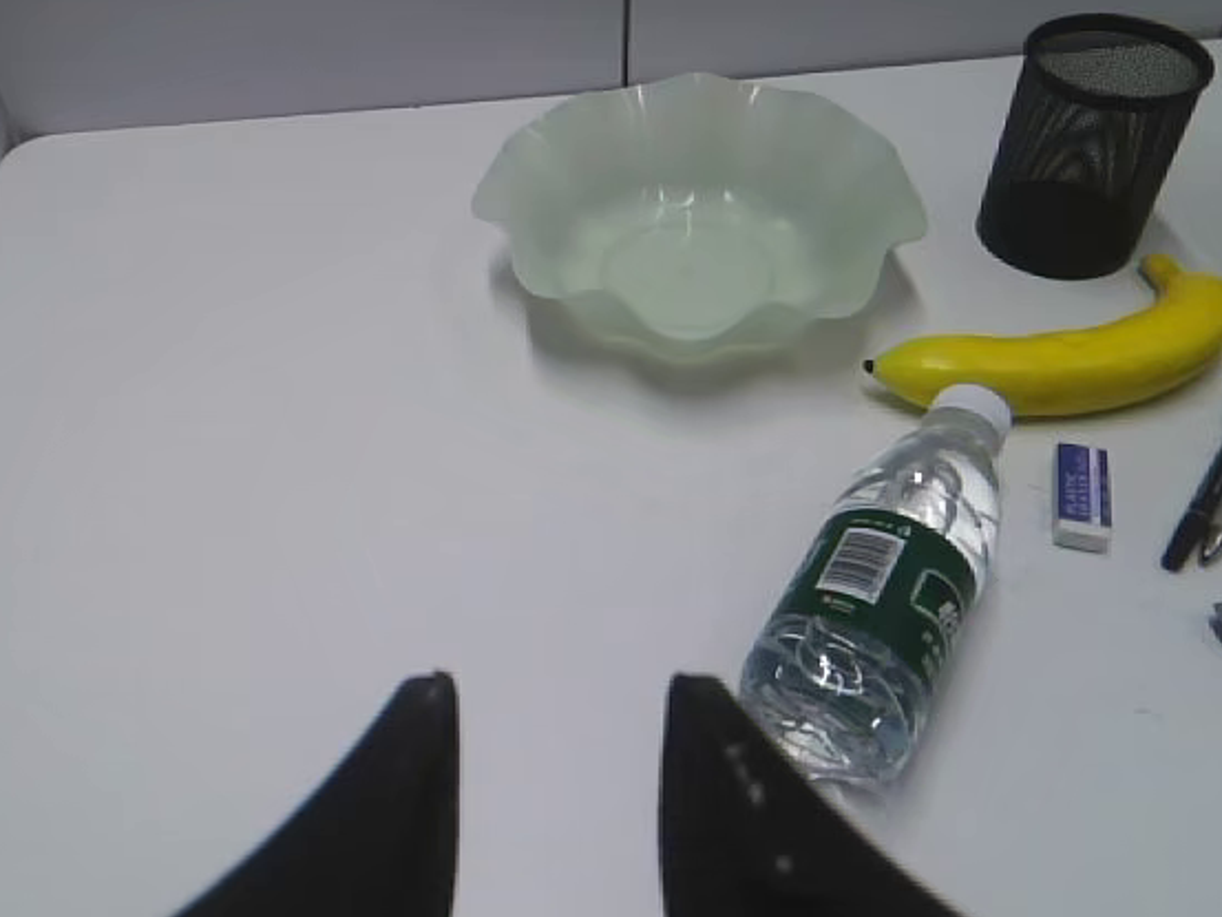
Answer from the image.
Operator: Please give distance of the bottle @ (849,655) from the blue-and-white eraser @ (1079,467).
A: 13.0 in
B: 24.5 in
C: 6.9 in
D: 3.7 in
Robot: C
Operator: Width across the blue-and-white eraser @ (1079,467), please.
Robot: 0.8 in
